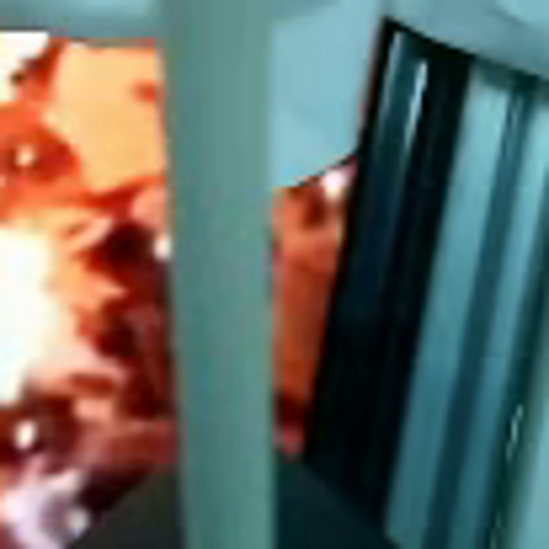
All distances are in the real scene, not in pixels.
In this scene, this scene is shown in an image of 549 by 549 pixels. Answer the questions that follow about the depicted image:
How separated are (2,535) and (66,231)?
92mm

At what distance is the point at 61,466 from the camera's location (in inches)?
14.72

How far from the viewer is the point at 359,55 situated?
37.7 cm

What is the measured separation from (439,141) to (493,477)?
10.8 cm

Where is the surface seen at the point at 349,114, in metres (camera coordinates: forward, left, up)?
(0.380, -0.022, 0.047)

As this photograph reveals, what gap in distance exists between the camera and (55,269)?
368 millimetres

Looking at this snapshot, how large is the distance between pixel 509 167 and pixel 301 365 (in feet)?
0.292

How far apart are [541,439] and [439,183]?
0.088 meters

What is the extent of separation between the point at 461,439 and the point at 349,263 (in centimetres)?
6.7

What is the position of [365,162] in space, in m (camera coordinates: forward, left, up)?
(0.394, -0.027, 0.034)

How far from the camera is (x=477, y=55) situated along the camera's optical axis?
1.306ft

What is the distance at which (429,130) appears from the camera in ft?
1.302

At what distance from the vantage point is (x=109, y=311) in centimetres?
37.3

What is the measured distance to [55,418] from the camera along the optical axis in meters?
0.372

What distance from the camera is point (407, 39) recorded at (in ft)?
1.294

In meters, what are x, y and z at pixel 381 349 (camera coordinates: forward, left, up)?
(0.399, -0.033, -0.023)

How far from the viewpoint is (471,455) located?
40.9 centimetres

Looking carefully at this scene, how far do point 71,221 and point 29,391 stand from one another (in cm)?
5.1
